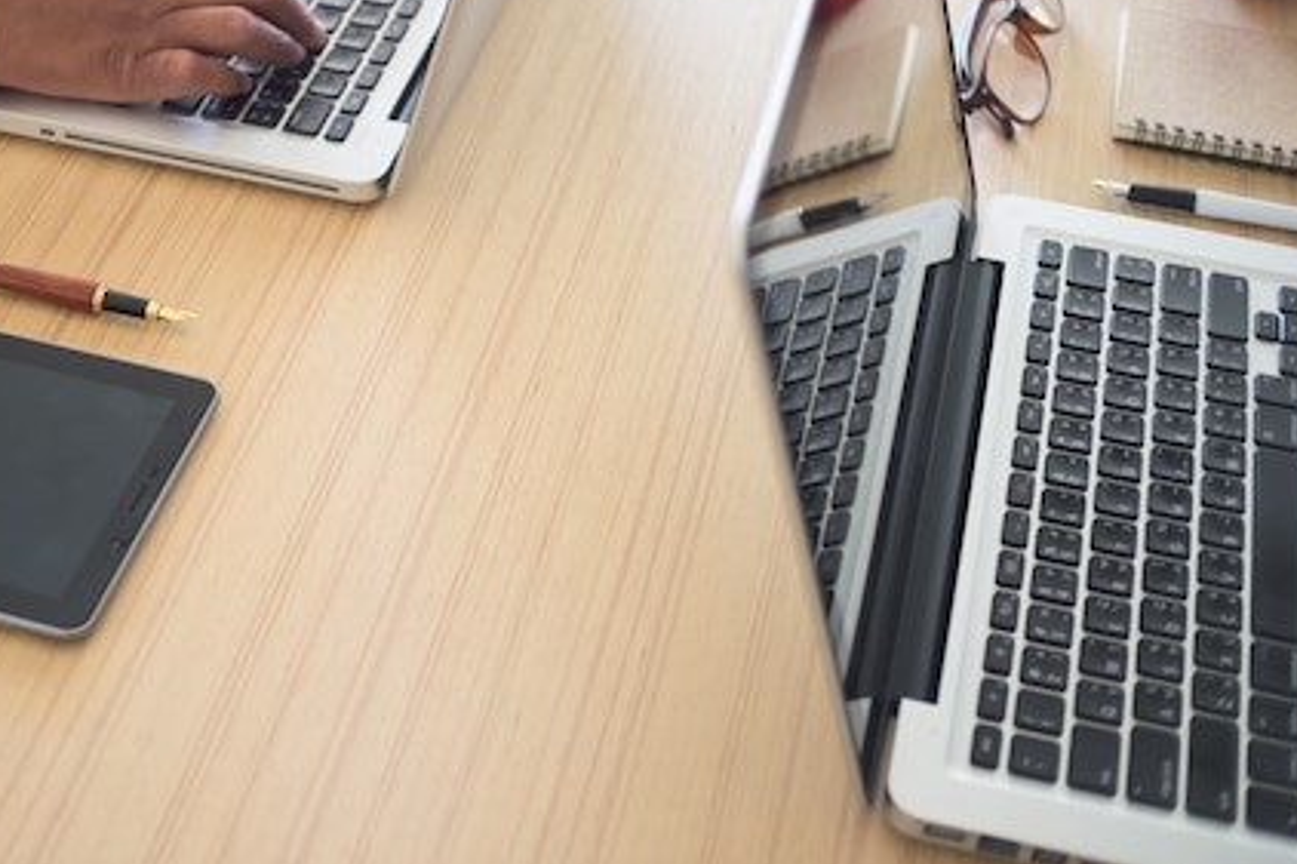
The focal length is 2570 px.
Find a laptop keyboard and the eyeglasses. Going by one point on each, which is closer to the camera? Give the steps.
Laptop keyboard: pixel (1154, 545), depth ≈ 113.9 cm
Eyeglasses: pixel (1009, 41), depth ≈ 138.5 cm
Compare the depths: 113.9 < 138.5
Closer: laptop keyboard
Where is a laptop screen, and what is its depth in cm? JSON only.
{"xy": [859, 216], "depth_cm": 115.3}
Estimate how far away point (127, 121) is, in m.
1.357
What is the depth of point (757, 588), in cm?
115.7
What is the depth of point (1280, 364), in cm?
121.0
